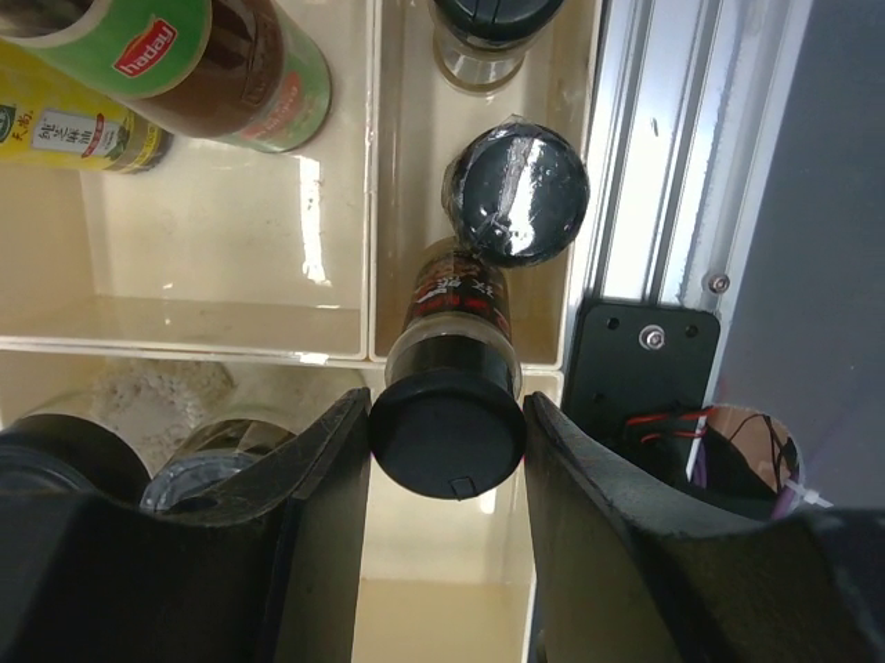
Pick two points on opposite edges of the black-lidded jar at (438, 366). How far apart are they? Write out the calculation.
True size ≈ 3.8 cm
Endpoints: (391, 352), (519, 391)
Size in the image = √((519 − 391)² + (391 − 352)²) = 134 px
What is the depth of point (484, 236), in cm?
15.8
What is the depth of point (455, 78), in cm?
23.0
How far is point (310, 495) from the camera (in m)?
0.08
